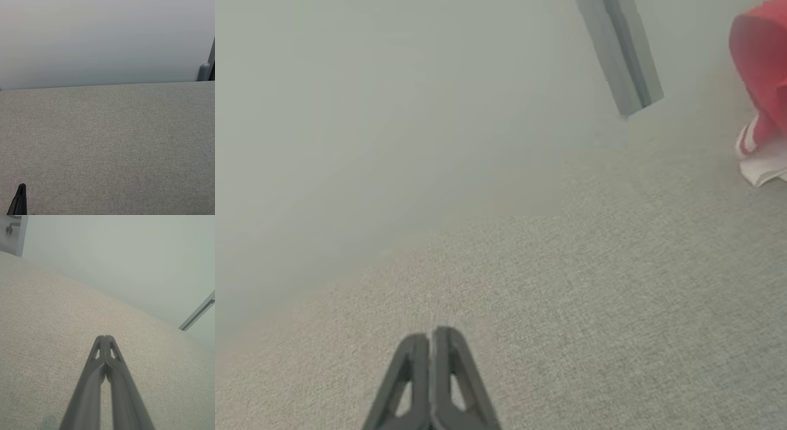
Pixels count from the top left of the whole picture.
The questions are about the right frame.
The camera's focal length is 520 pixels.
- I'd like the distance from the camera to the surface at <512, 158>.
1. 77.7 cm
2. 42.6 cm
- 1
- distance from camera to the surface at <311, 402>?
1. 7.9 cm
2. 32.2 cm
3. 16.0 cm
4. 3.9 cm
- 2
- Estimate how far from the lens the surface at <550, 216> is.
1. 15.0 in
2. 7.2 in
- 1
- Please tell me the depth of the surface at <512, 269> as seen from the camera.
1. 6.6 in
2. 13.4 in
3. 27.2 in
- 2
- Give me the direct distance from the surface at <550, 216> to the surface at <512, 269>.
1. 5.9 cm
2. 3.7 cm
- 1
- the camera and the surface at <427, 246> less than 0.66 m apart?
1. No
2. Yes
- 2
